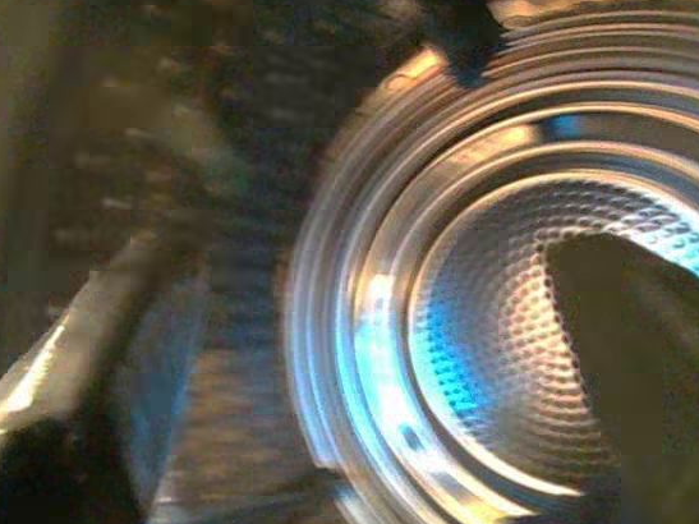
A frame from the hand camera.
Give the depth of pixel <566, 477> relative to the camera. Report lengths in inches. 19.6 inches
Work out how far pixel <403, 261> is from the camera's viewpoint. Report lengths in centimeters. 57.0 centimeters
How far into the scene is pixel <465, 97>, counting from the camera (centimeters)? 61.1 centimeters
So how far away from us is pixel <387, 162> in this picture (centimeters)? 54.3 centimeters
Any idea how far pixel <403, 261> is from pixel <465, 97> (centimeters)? 21.2 centimeters
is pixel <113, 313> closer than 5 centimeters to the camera No
